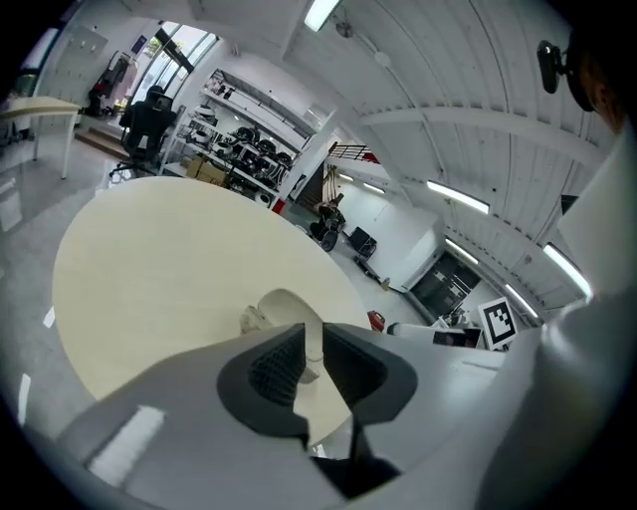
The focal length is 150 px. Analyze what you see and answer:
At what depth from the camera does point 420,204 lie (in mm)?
4017

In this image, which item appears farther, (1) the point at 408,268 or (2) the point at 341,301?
(1) the point at 408,268

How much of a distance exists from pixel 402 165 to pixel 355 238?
2734 millimetres

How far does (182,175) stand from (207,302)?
8.539ft

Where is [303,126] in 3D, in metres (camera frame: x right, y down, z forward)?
(-0.190, -2.132, 2.113)

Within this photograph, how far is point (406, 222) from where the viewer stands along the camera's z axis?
436.6cm

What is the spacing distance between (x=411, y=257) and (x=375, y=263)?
1185 mm

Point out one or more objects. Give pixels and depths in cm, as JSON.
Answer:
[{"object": "case", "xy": [284, 310], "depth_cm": 28.7}]

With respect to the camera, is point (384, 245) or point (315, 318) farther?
point (384, 245)

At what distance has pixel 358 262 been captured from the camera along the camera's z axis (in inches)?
187.62

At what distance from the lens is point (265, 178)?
2325 millimetres

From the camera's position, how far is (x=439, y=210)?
11.362 ft

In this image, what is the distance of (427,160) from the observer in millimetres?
2236

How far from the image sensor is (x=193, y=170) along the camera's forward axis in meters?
1.73

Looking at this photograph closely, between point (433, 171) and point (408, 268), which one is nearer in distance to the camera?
point (433, 171)

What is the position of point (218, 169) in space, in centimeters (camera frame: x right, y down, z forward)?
(-144.8, -123.6, 188.4)

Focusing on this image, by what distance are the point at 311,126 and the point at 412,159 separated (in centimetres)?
224.8

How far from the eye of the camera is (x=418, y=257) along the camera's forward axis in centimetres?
447.5
